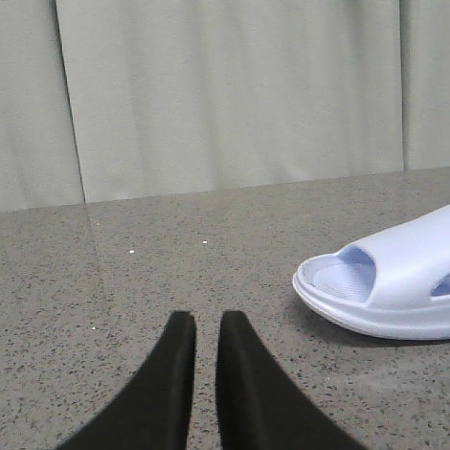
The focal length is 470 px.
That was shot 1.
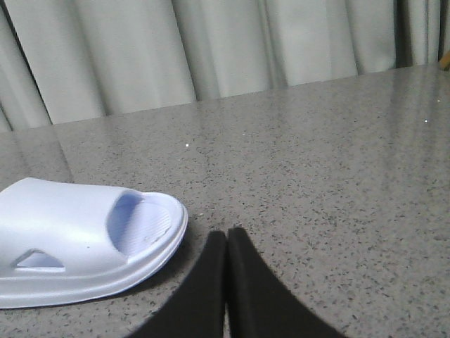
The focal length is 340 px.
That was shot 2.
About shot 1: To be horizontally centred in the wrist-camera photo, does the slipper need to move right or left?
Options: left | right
left
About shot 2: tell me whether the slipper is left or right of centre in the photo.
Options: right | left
left
